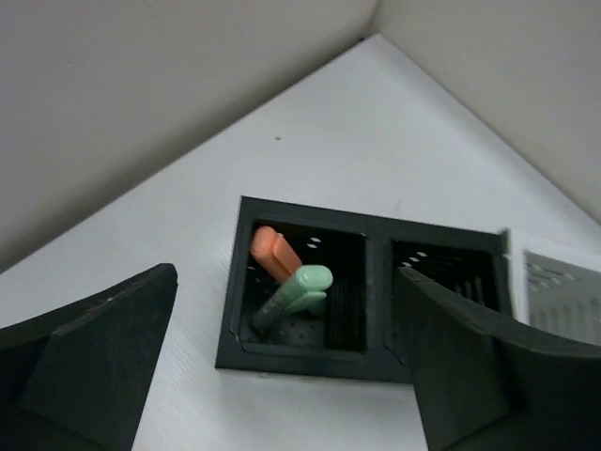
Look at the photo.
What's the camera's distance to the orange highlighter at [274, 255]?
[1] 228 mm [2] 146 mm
[1]
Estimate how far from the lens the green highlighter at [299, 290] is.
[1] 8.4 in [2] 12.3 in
[1]
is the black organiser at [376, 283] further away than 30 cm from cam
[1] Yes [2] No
[2]
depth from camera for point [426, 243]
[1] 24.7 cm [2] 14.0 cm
[1]
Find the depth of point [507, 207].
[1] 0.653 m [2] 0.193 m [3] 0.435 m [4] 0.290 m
[3]
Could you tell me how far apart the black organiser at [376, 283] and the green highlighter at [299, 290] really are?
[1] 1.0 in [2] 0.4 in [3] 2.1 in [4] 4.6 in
[3]
